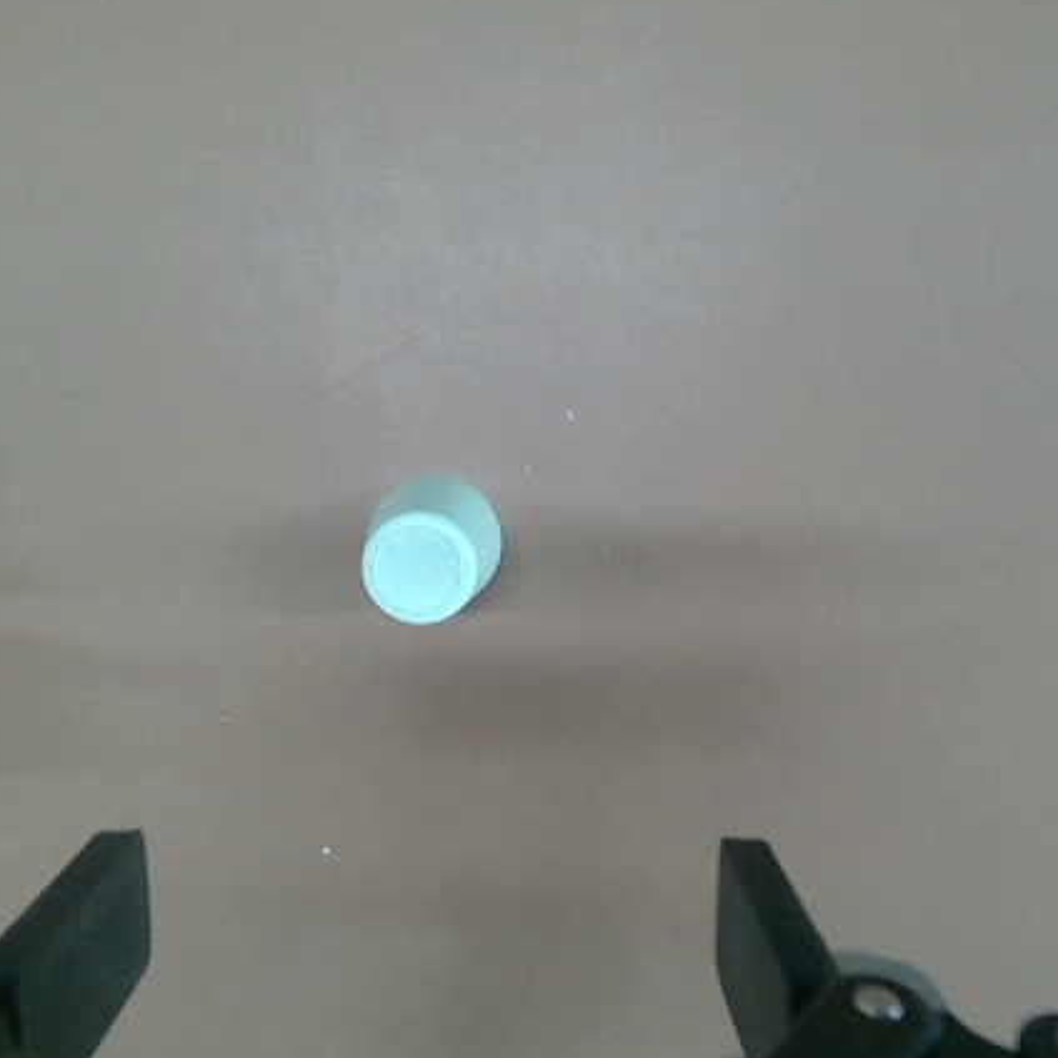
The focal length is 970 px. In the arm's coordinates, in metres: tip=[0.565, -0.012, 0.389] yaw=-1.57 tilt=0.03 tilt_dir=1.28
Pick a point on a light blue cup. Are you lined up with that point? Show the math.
Light blue cup: at (431, 556)
Spot straight below the gripper: (501, 543)
Offset right in the picture ≈ -0.032 m
Offset up in the picture ≈ 0.004 m
Picture right, in the arm's axes = (cos(yaw), sin(yaw)) = (cos(-1.57), sin(-1.57)) = (0.001, -1.000)
Picture up, in the arm's axes = (-sin(yaw), cos(yaw)) = (1.000, 0.001)
Move = offset right · picture right + offset up · picture up = -0.032 · (0.001, -1.000) + 0.004 · (1.000, 0.001) = (0.004, 0.032) m
Goal = tip + move = (0.565, -0.012) + (0.004, 0.032) = (0.569, 0.020) m
Distance to move = √(0.004² + 0.032²) = 0.032 m
Lined up (within 0.02 m)? 0.032 ≥ 0.02, so no
